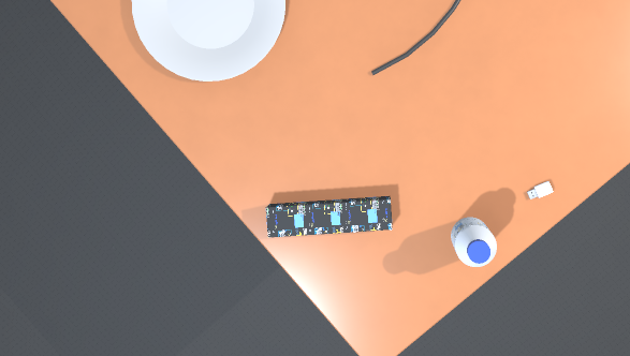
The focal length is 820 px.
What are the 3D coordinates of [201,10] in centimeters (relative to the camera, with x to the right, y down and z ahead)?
(-16.8, -24.7, 119.9)

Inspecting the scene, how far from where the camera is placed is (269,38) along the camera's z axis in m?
1.181

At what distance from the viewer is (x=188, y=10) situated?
1.201m

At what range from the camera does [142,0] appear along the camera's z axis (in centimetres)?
119.5

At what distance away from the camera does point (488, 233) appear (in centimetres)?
110.3

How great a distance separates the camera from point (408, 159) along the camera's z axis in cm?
119.6

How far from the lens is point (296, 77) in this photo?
1.200 metres

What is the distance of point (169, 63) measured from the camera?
119.8 centimetres

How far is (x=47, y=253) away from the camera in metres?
2.077

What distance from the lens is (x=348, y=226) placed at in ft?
3.851
